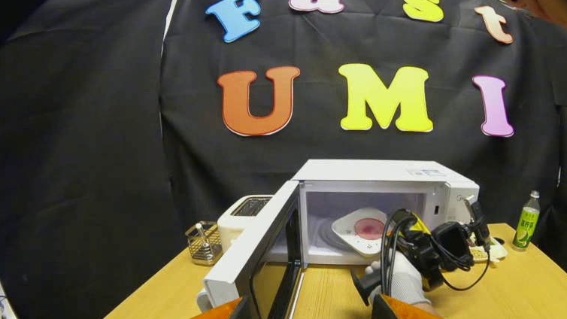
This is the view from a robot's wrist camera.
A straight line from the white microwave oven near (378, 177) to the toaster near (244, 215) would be 31.9 centimeters long.
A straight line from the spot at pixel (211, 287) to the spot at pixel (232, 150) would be 76.7 centimeters long.
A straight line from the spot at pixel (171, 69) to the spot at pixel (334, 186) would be 87.9 centimeters long.
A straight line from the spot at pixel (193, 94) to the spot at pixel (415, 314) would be 101.2 centimeters long.
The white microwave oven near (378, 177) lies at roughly 48.3 centimeters from the camera.
